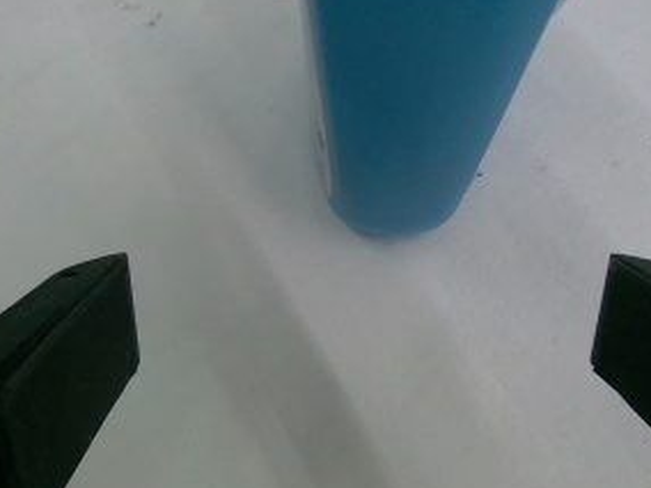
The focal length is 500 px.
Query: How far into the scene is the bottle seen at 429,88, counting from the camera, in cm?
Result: 9.0 centimetres
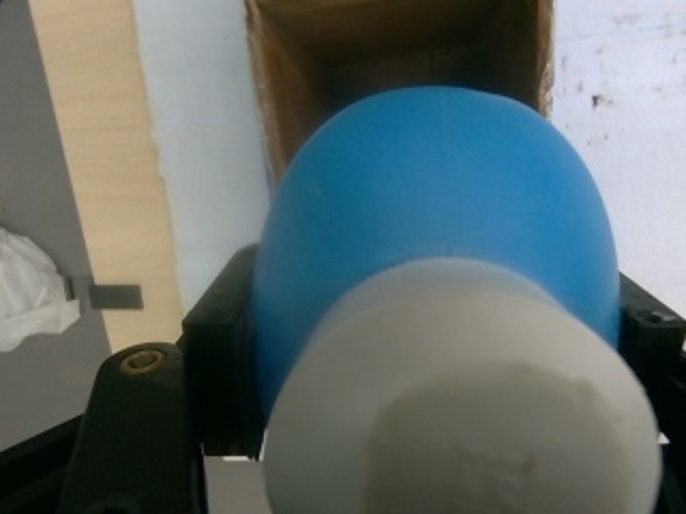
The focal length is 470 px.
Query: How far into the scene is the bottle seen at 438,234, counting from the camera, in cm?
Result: 7.1 centimetres
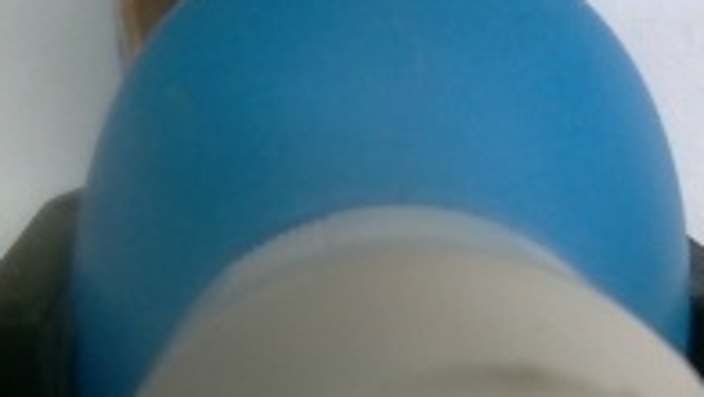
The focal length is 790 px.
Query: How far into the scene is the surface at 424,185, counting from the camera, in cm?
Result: 7.3 centimetres
